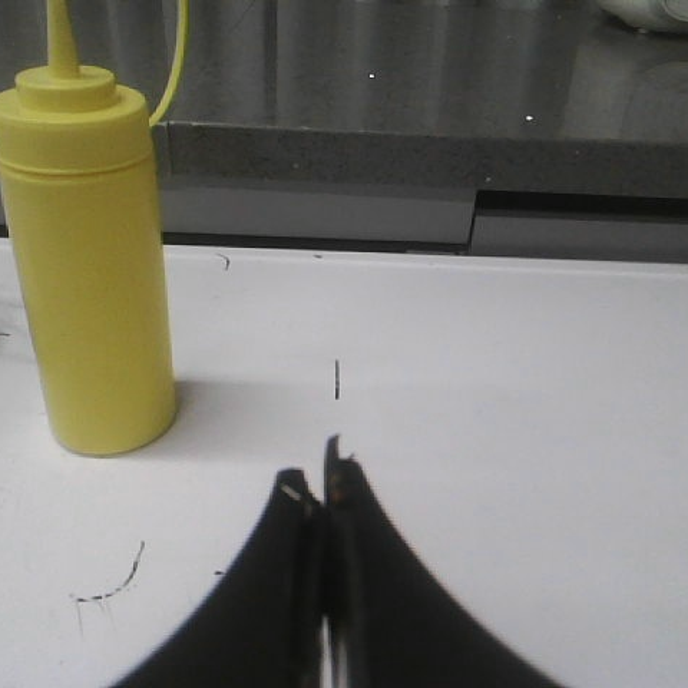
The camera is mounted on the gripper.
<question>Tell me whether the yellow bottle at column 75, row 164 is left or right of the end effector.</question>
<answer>left</answer>
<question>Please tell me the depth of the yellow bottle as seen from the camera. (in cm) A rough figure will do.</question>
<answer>27</answer>
